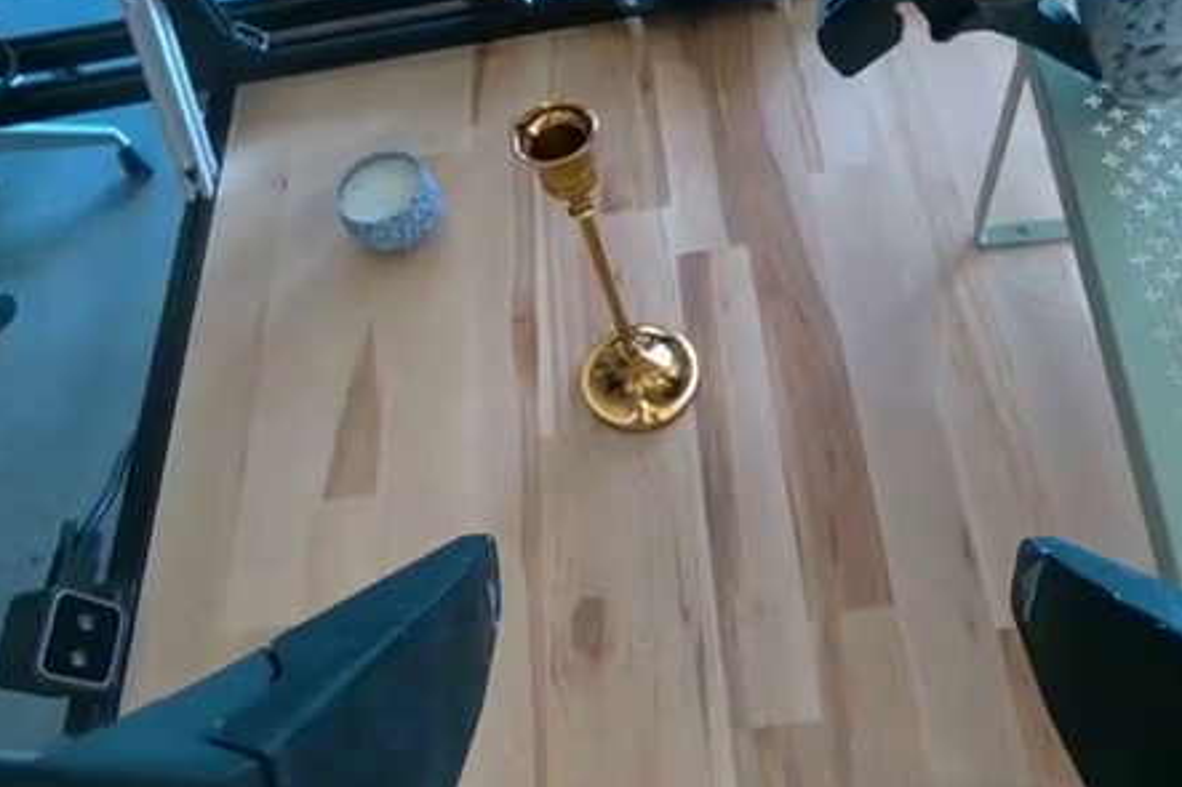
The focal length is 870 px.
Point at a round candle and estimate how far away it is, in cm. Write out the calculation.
Pixel: (382, 190)
Endpoints: (343, 207), (417, 170)
Apparent size = sqrt((417 - 343)^2 + (207 - 170)^2) = 83 px
True size: about 5.2 cm
Depth = focal length * true size / apparent size = 870 * 5.2 / 83 = 54.5 cm
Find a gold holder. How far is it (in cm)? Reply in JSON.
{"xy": [641, 361], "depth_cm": 48.7}
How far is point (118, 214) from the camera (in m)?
1.776
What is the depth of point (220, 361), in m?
0.540
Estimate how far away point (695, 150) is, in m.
0.570
